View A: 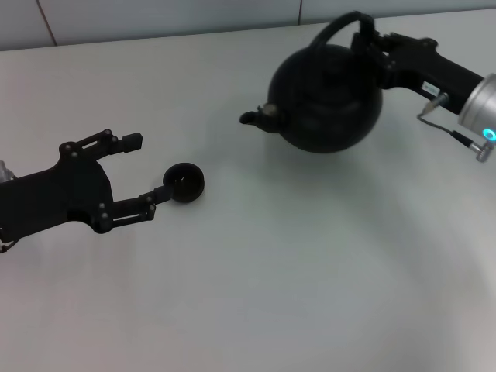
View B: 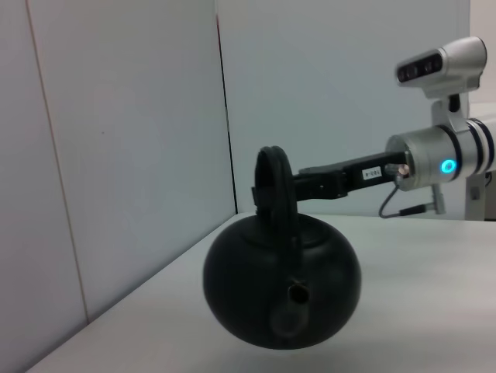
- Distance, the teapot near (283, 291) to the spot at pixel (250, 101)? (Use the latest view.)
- About 559 mm
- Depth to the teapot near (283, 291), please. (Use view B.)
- About 338 mm
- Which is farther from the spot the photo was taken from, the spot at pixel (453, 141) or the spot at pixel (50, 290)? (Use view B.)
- The spot at pixel (50, 290)
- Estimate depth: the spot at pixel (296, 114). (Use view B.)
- About 821 mm
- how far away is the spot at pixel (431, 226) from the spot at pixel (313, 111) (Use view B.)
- About 266 mm
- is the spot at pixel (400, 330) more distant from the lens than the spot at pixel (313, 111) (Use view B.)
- No
